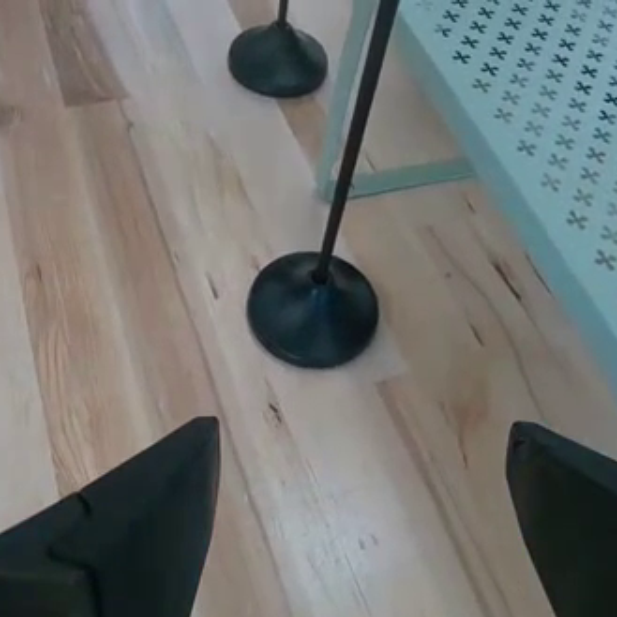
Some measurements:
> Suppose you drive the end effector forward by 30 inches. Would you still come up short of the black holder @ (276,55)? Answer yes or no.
No.
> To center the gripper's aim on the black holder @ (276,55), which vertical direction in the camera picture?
Up.
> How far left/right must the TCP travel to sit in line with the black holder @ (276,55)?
Left 1.2 inches.
